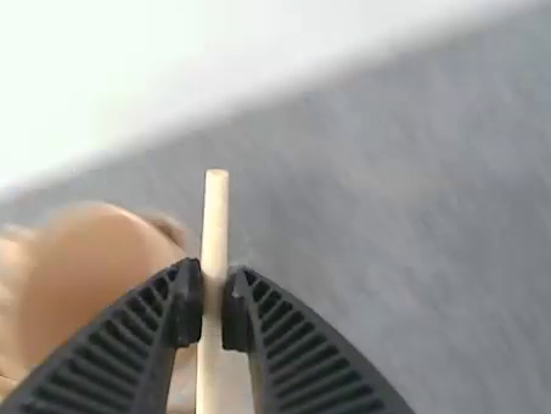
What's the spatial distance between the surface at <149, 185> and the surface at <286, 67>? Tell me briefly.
Looks like 15.7 cm.

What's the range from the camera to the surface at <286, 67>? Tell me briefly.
Somewhere near 43.2 cm.

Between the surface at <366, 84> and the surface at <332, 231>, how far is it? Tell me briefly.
About 14.0 cm, straight-line.

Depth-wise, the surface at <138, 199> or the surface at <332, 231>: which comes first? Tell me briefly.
The surface at <332, 231> sits closer.

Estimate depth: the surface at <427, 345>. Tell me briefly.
35.3 cm.

